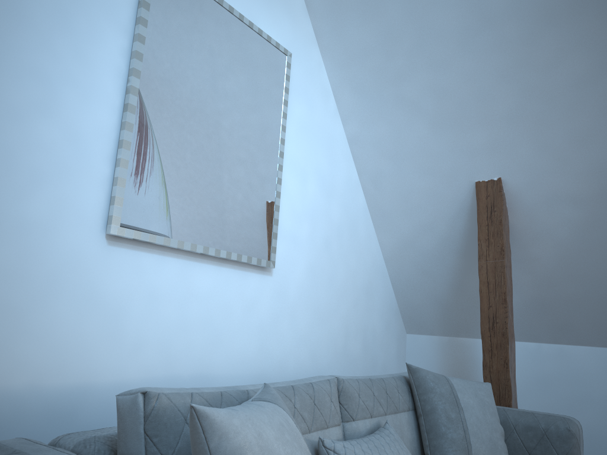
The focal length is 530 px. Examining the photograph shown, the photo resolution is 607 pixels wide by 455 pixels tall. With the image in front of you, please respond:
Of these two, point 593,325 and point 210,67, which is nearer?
point 210,67

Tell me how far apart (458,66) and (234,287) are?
1678mm

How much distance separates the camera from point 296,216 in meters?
2.90

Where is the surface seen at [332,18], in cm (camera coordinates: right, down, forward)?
(17, -121, 304)

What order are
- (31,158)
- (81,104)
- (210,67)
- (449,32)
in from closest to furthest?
(31,158) < (81,104) < (210,67) < (449,32)

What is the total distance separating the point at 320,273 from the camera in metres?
3.07

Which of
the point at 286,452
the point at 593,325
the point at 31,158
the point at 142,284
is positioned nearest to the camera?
the point at 286,452

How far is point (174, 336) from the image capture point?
2150 millimetres

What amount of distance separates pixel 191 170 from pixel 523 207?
76.7 inches

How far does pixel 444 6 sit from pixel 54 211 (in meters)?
2.14

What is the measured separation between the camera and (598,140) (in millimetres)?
2687

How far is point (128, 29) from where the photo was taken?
6.69ft

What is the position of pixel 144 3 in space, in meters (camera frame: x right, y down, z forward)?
(-0.62, -0.88, 2.06)

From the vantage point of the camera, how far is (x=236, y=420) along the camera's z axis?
1.14 meters

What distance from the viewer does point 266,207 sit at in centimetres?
263

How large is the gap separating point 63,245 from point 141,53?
2.64ft

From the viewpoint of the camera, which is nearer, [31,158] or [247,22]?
[31,158]

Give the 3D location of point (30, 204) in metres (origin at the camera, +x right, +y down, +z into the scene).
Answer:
(-0.88, -0.07, 1.69)

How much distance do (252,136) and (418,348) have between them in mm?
2219

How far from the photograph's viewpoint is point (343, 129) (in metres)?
3.38

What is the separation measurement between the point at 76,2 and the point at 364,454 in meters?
1.85

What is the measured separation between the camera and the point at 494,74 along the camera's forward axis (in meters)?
2.78

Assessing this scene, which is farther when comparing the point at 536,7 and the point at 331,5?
the point at 331,5
